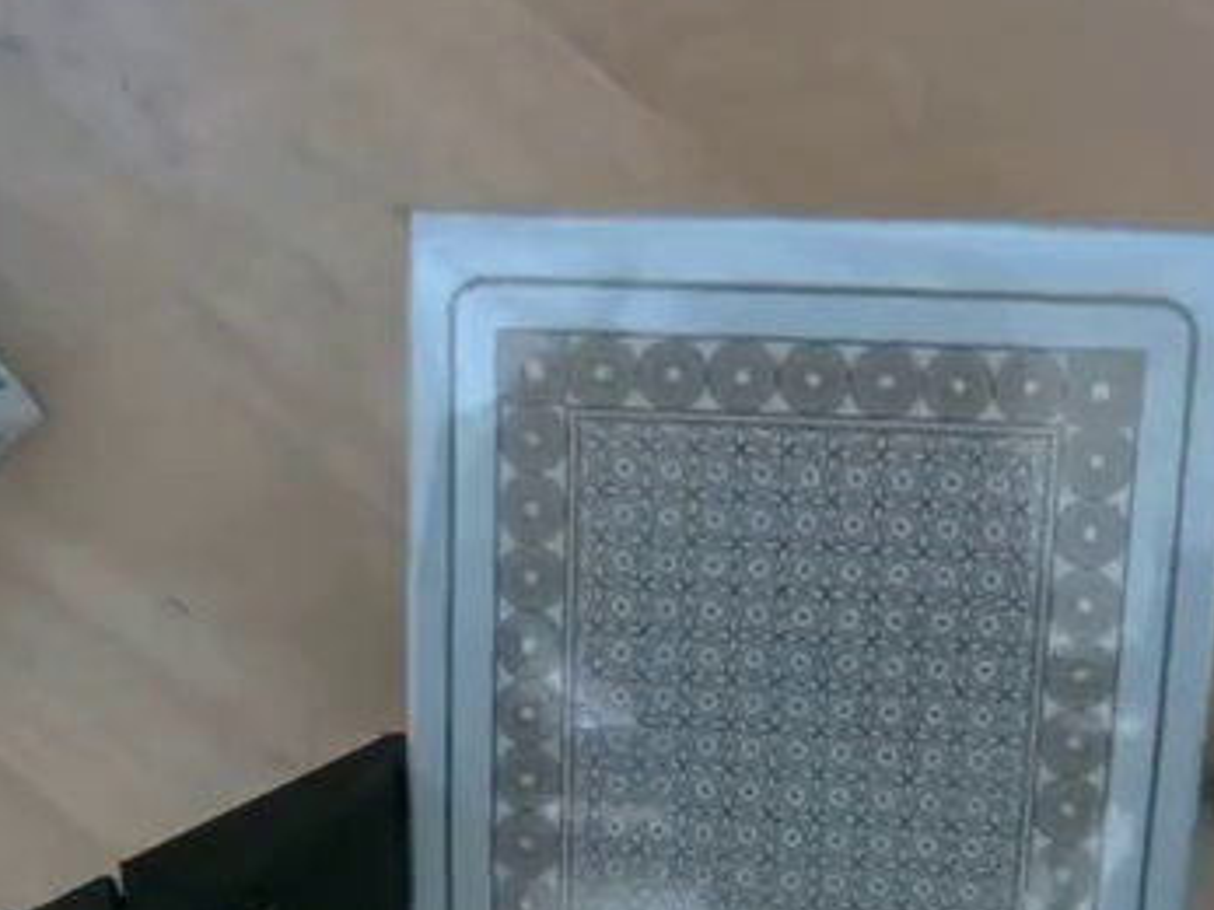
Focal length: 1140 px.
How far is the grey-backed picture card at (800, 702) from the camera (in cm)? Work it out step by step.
Actual size ≈ 6.6 cm
Opposite edges: (413, 699), (1204, 706)
Apparent size = sqrt((1204 - 413)^2 + (706 - 699)^2) = 791 px
Distance from the camera = focal length * actual size / apparent size = 1140 * 6.6 / 791 = 9.5 cm
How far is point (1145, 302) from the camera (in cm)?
8.9
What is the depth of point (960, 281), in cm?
8.8
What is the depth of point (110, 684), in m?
0.114
